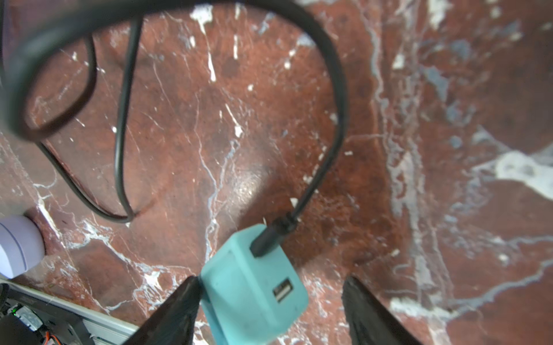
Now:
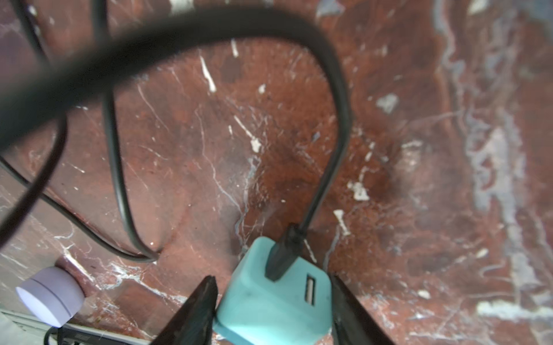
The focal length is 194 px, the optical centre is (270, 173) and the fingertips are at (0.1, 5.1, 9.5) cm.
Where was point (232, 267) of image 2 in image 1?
[198, 239]
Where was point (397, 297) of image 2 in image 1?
[331, 286]
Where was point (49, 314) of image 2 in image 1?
[6, 261]
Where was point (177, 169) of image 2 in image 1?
[169, 139]
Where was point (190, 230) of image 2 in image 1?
[168, 197]
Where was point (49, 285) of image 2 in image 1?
[14, 231]
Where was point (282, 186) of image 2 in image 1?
[253, 169]
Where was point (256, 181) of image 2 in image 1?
[233, 162]
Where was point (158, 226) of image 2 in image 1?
[140, 188]
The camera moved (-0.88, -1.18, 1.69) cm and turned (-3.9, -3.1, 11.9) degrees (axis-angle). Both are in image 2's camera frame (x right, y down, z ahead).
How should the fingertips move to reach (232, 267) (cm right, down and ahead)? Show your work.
In image 1: (198, 239)
Lens distortion: small
Without the rotation = (198, 239) rotated by (3.9, 3.1, -11.9) degrees = (224, 235)
Parallax in y = 235 − 267 = -32 px
Pixels from centre = 235 − 173 = 62 px
Depth = (focal length × move down − pixels from centre × move ahead) ÷ parallax = (194 × (-1.18) − 62 × 1.69) ÷ (-32) = (-228.92 − 104.78) ÷ (-32) = -333.7 ÷ (-32) = 10.4 cm
Right of the camera ≈ -2.0 cm
Down from the camera ≈ 4.7 cm
Offset = (right, down, depth) − fingertips = (-2.0, 4.7, 10.4) − (0.1, 5.1, 9.5) = (-2.1, -0.4, 0.9) cm
Would closing now pinch that exact spot? maybe
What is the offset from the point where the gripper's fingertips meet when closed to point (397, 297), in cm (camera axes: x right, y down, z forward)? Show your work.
In image 1: (331, 286)
Lens distortion: small
Without the rotation = (331, 286) rotated by (3.9, 3.1, -11.9) degrees = (361, 256)
Parallax in y = 256 − 297 = -41 px
Pixels from centre = 256 − 173 = 83 px
Depth = (focal length × move down − pixels from centre × move ahead) ÷ parallax = (194 × (-1.18) − 83 × 1.69) ÷ (-41) = (-228.92 − 140.27) ÷ (-41) = -369.19 ÷ (-41) = 9.0 cm
Right of the camera ≈ 5.9 cm
Down from the camera ≈ 5.4 cm
Offset = (right, down, depth) − fingertips = (5.9, 5.4, 9.0) − (0.1, 5.1, 9.5) = (5.8, 0.3, -0.5) cm
Would closing now pinch that exact spot? no
